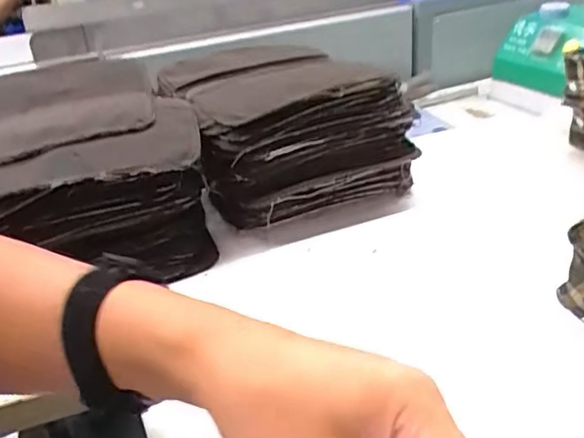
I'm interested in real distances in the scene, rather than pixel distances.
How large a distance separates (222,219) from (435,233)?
232 mm

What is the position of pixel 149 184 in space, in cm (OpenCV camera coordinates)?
(-12.1, -2.9, 47.1)

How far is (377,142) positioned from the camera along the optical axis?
1.838ft

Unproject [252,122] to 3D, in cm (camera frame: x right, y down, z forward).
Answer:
(-3.7, -8.8, 50.7)

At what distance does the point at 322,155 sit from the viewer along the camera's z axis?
53.4 cm

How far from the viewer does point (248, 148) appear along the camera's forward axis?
50.2cm

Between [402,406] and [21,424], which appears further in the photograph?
[21,424]

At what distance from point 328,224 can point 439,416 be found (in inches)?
13.74

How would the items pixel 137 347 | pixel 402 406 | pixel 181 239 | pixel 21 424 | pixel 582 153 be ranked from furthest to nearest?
1. pixel 582 153
2. pixel 181 239
3. pixel 21 424
4. pixel 137 347
5. pixel 402 406

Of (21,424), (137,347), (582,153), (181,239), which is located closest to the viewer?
(137,347)

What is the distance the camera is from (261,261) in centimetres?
52.2

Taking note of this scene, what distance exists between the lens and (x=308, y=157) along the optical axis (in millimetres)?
526

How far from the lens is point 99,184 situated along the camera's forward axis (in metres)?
0.458

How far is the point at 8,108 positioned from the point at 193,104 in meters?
0.207

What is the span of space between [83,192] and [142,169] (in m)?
0.053

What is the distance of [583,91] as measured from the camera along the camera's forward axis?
628 mm

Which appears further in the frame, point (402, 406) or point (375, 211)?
point (375, 211)

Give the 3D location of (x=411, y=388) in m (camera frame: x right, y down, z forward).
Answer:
(0.044, 0.062, 0.204)

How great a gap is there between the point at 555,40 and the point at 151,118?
104.2cm

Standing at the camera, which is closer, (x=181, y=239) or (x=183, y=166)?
(x=183, y=166)

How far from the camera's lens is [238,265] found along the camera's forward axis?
523mm

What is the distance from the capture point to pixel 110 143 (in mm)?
458

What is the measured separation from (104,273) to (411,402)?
0.149 m
